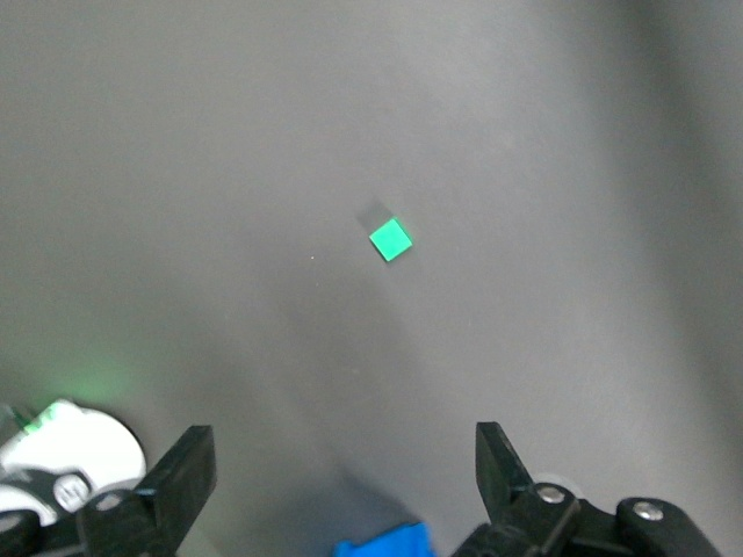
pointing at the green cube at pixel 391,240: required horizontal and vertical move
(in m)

0.030 m right and 0.080 m up to line up with the green cube at pixel 391,240.

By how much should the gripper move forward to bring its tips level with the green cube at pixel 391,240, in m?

Around 0.390 m forward.

